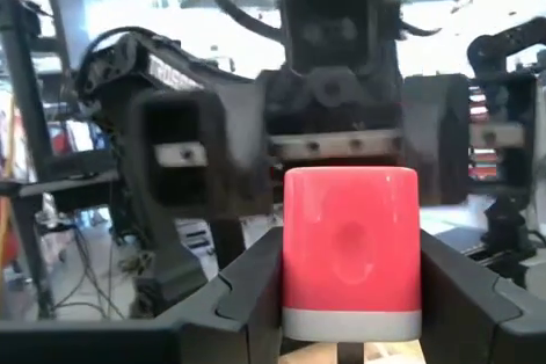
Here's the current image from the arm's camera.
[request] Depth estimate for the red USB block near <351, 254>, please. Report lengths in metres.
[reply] In camera coordinates, the red USB block near <351, 254> has a depth of 0.085 metres.
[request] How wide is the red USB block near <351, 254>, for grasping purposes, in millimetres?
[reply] The span of the red USB block near <351, 254> from edge to edge is 32 millimetres.
